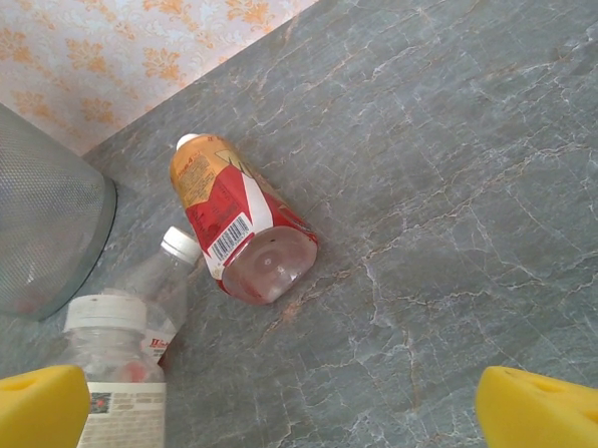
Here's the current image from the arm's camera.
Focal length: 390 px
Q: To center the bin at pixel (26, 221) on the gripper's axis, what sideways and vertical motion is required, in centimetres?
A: 26.0cm left, 8.7cm down.
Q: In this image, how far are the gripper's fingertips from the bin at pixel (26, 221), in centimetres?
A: Roughly 40.2cm.
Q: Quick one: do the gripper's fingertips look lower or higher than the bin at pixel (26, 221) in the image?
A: Lower.
